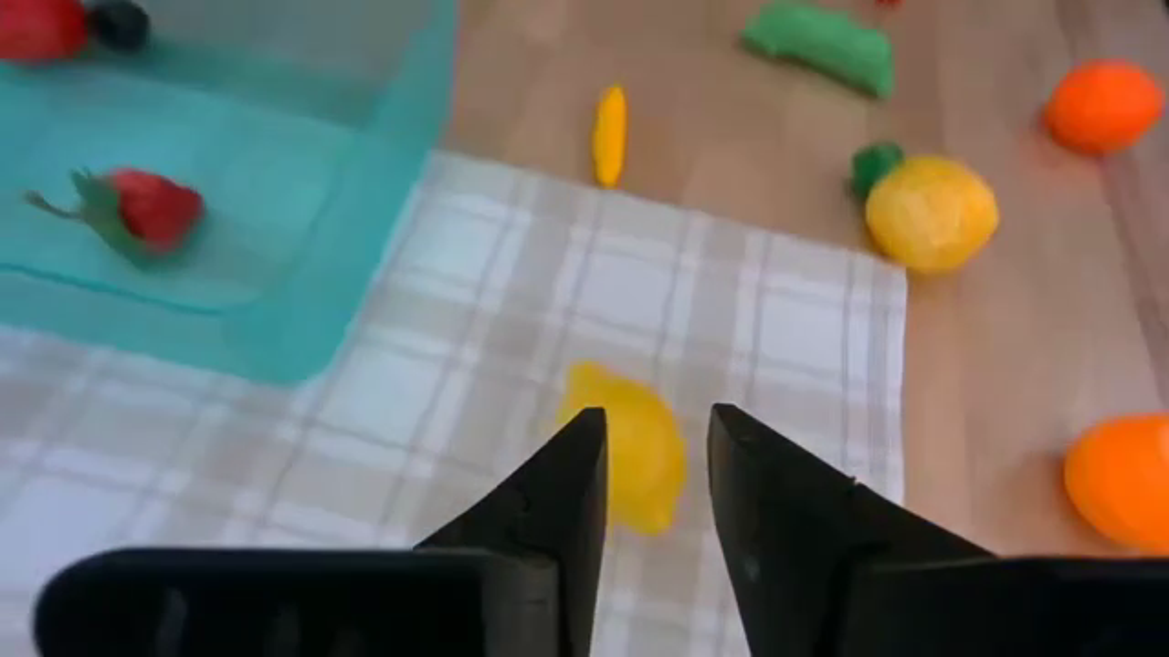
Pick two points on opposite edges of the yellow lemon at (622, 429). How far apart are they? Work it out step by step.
Physical size ~ 6.3 cm
Opposite edges: (586, 362), (672, 522)
Size in the image = sqrt((672 - 586)**2 + (522 - 362)**2) = 182 px
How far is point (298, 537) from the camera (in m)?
0.191
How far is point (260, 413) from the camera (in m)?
0.209
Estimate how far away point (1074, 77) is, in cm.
34.7
